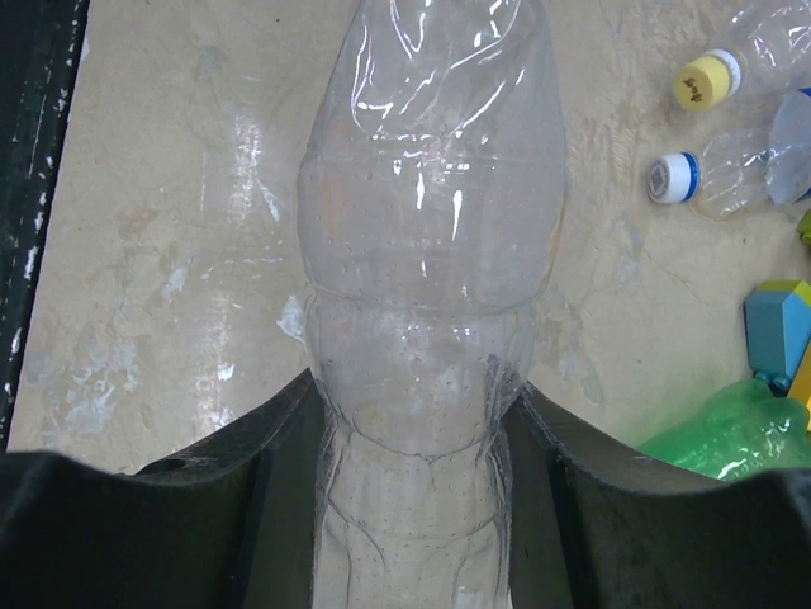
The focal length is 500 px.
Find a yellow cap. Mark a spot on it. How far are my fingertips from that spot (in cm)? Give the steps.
Where the fingertips would meet: at (410, 372), depth ≈ 14.9 cm
Yellow cap: at (702, 81), depth ≈ 29.2 cm
Forward = object depth − fingertip depth = 29.2 − 14.9 = 14.3 cm
Right of the fingertips ≈ 17.2 cm
Down from the fingertips ≈ -15.4 cm
Total distance = √(forward² + right² + down²) = √(14.3² + 17.2² + (-15.4)²) = 27.2 cm
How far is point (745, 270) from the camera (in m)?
0.333
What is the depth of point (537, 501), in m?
0.082
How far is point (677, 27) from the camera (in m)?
0.338
